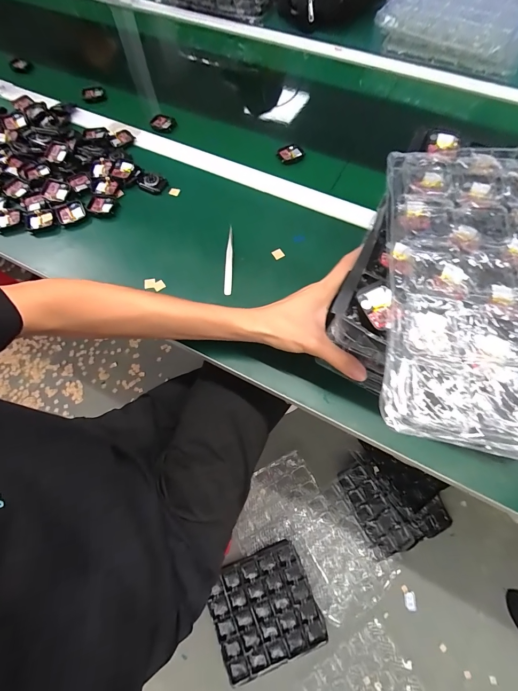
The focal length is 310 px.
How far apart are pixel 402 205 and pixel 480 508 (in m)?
1.047

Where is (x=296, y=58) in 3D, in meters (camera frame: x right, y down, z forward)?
(0.095, -0.722, 0.772)

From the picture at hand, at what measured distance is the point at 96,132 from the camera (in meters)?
0.572

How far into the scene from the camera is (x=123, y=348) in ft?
4.006

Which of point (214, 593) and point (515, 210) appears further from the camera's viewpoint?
point (214, 593)

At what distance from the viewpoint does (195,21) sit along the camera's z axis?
790 mm

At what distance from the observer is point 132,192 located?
532mm

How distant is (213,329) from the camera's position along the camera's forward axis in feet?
1.167

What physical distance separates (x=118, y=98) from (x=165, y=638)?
951mm

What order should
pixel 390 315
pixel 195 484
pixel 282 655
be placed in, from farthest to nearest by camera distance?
pixel 282 655 → pixel 195 484 → pixel 390 315

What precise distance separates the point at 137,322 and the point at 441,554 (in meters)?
1.089

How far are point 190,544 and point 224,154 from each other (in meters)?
0.642

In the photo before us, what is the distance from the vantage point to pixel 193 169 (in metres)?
0.550

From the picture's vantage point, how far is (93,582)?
0.286m

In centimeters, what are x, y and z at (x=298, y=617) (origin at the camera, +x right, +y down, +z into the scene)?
(10.9, 74.8, 84.3)

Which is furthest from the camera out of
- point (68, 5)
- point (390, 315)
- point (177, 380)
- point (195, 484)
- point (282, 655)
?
point (68, 5)

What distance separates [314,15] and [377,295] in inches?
32.51

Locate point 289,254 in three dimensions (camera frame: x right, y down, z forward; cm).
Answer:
(4.6, -13.9, 46.9)

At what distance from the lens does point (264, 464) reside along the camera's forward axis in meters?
1.006

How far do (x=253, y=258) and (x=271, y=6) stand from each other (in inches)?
30.92

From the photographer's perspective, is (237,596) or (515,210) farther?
(237,596)

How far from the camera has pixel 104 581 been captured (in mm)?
296

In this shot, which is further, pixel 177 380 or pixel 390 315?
pixel 177 380
